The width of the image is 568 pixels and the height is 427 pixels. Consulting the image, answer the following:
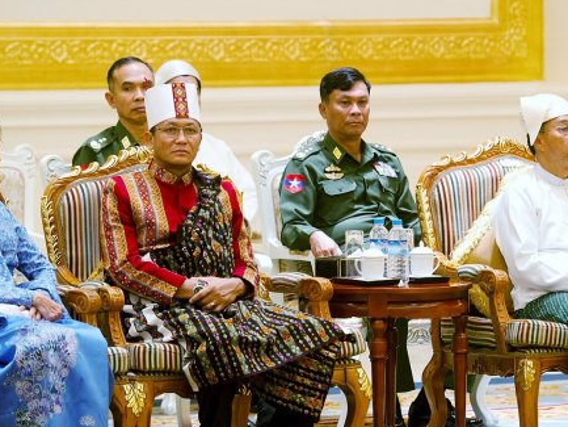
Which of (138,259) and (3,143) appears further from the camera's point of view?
(3,143)

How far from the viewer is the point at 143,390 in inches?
422

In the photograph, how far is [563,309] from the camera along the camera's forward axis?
11.8 metres

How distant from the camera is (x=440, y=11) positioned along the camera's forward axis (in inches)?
677

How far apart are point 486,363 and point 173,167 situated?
4.77 ft

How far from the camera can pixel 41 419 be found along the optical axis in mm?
9986

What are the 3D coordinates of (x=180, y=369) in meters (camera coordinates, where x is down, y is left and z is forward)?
(0.49, 0.33, 10.75)

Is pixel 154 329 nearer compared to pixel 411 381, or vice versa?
pixel 154 329

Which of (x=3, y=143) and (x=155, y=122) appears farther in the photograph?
(x=3, y=143)

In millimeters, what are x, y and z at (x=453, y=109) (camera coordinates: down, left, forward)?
(-520, -850, 17092)

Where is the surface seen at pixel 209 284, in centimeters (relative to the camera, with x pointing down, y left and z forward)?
(23, 24, 1100)

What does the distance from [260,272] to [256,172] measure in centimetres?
169

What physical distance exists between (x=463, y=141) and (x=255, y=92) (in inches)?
47.7

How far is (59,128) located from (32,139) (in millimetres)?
148

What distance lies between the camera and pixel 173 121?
443 inches

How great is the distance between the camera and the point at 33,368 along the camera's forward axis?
1000 centimetres

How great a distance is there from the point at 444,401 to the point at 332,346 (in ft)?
5.88

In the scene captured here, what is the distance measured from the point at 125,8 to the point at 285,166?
3.01m

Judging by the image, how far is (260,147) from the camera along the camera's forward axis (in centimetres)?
1650

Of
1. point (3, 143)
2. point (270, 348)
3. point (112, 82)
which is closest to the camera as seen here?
point (270, 348)

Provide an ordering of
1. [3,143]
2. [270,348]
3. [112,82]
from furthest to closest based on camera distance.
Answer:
1. [3,143]
2. [112,82]
3. [270,348]

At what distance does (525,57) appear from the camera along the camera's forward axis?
57.6 ft

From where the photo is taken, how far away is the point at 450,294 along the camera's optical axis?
11582mm
